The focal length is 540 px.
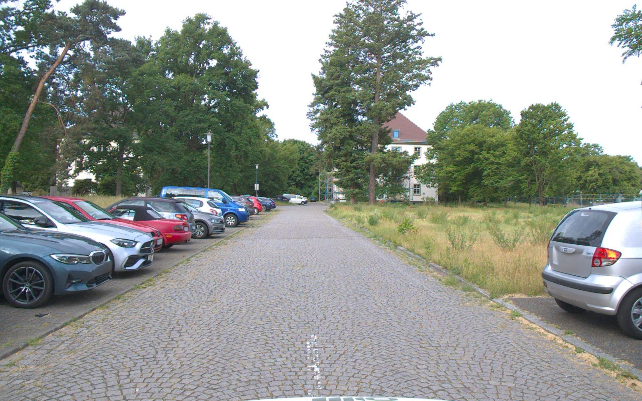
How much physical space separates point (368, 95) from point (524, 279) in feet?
191

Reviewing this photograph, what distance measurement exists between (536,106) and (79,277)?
193ft

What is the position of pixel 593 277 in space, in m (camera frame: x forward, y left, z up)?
(6.29, -3.11, -0.89)

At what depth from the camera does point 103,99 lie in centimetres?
5156

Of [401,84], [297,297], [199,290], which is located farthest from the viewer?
[401,84]

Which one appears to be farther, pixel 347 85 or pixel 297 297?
pixel 347 85

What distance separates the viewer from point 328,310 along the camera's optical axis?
286 inches

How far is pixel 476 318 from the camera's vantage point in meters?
7.21

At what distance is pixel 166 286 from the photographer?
9554mm

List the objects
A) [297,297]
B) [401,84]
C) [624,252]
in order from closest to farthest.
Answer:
[624,252] → [297,297] → [401,84]

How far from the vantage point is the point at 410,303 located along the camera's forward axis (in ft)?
25.8

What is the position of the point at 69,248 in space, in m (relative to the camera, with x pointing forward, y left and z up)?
(7.79, 3.70, -0.71)

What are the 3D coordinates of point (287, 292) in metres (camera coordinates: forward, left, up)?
(8.66, 0.62, -1.45)

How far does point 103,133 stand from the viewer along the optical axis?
53192 millimetres

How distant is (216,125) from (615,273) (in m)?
70.3

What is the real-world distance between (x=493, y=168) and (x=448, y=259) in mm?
59798

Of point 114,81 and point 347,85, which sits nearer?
point 114,81

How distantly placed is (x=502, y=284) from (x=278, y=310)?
4.10 metres

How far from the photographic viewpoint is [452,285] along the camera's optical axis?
1009 centimetres

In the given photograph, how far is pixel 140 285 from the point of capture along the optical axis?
9666 millimetres

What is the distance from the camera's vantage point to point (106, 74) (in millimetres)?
51193

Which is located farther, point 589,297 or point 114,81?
point 114,81

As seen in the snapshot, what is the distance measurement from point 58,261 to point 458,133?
238ft
